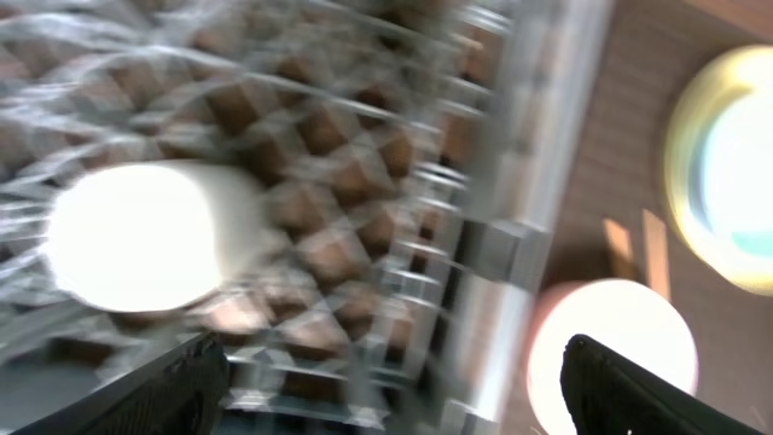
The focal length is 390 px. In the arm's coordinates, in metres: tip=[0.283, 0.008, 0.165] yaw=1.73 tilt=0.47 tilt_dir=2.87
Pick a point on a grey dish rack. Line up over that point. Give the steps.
Grey dish rack: at (350, 65)
Spot straight below the gripper: (335, 260)
Gap right in the image: about 0.009 m
Gap up in the image: about 0.126 m
Image right, in the arm's axes = (cos(yaw), sin(yaw)) = (cos(1.73), sin(1.73)) = (-0.159, 0.987)
Image up, in the arm's axes = (-sin(yaw), cos(yaw)) = (-0.987, -0.159)
Move = gap right * image right + gap up * image up = 0.009 * (-0.159, 0.987) + 0.126 * (-0.987, -0.159) = (-0.126, -0.011) m
Target = tip + move = (0.283, 0.008) + (-0.126, -0.011) = (0.157, -0.003) m
Length of the move = sqrt((-0.126)^2 + (-0.011)^2) = 0.126 m
Lined up already (within 0.02 m)? 0.126 >= 0.02, so no
